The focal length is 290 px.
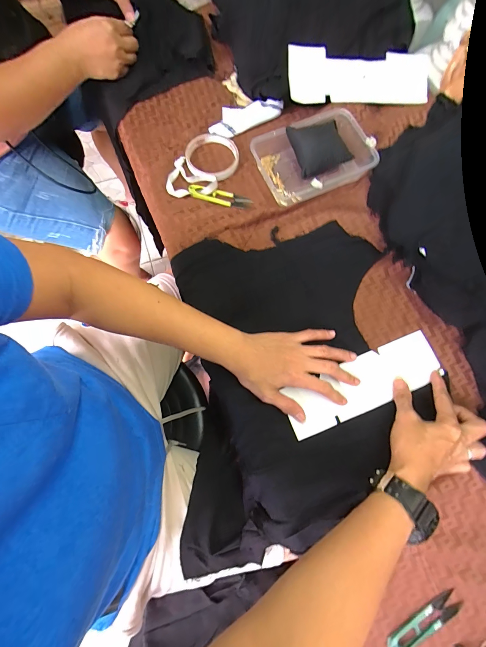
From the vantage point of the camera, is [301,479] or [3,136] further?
[3,136]

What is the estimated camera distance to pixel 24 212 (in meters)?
0.611

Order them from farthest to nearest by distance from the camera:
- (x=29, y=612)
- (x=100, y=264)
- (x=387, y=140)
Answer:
1. (x=387, y=140)
2. (x=100, y=264)
3. (x=29, y=612)

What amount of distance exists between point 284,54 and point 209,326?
1.468 feet

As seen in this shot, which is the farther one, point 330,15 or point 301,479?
point 330,15

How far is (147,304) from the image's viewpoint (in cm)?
33.1

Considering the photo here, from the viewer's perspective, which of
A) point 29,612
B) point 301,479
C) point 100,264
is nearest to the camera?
point 29,612

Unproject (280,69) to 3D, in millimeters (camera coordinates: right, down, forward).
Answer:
(59, -406, 460)

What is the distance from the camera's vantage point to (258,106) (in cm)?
48.8

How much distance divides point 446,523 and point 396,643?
0.146 meters

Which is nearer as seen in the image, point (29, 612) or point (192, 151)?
point (29, 612)

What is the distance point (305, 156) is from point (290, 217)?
0.089 metres

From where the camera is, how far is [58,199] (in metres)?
0.618

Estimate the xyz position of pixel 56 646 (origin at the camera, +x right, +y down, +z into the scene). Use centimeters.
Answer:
(-10.9, 18.8, 16.7)

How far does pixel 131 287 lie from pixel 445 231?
0.391m

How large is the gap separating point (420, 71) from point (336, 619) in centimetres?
75.2

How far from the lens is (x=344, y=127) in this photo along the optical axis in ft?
1.552

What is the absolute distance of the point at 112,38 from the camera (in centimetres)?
46.6

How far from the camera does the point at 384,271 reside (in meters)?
0.448

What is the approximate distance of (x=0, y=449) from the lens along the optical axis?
0.685 ft

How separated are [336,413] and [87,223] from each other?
64.5 centimetres

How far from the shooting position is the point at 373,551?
10.29 inches

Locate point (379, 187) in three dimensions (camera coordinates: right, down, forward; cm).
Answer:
(21.3, -21.2, 44.8)
